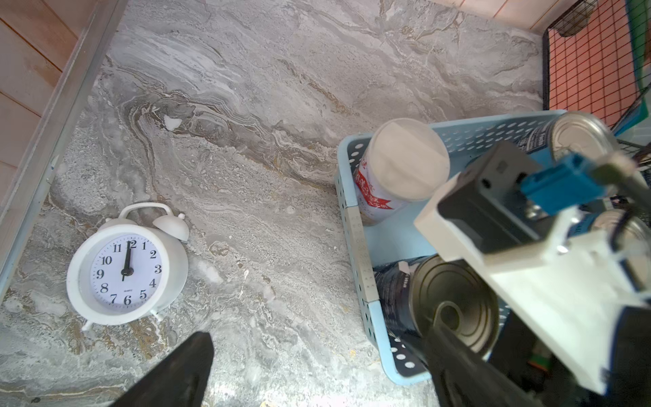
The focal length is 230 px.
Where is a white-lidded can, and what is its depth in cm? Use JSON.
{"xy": [403, 168], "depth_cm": 17.5}
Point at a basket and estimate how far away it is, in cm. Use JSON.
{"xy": [387, 242], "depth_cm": 28.7}
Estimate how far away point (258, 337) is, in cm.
24.8
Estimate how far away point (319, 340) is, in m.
0.256
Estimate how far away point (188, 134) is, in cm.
28.2
